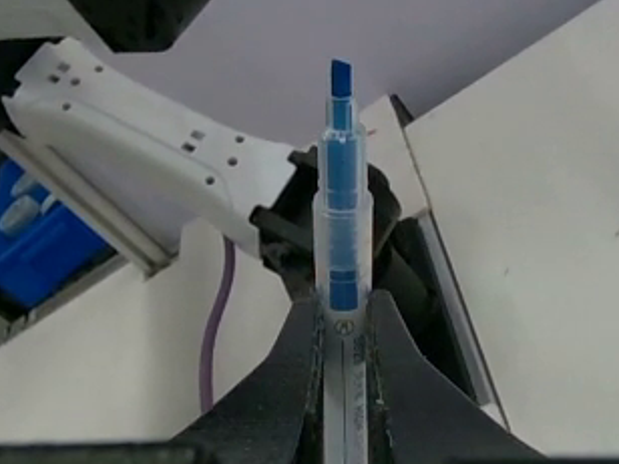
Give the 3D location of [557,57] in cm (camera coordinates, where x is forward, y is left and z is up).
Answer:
(67.3, -21.7, 15.3)

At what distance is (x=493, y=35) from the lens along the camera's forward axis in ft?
2.470

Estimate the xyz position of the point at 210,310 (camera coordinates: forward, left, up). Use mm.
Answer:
(738, 91, -71)

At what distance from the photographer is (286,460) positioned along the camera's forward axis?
74 millimetres

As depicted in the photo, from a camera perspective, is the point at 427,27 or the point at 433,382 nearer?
the point at 433,382

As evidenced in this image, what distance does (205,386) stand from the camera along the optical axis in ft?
2.173

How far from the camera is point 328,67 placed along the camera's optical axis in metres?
0.762

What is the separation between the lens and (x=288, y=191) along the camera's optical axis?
485 millimetres

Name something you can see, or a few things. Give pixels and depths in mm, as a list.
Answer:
- pen (342, 195): 125 mm
- blue bin (31, 236): 1057 mm

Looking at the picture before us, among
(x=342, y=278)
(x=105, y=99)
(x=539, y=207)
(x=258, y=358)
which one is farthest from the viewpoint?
(x=258, y=358)

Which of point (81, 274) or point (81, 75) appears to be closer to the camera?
point (81, 75)

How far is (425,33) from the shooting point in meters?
0.748

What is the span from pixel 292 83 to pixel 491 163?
0.754ft

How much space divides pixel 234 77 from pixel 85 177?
174 millimetres

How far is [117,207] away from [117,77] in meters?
0.310

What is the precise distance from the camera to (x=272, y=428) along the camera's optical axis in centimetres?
8.5

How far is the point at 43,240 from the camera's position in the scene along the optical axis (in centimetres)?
106.3

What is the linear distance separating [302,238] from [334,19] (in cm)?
33.7
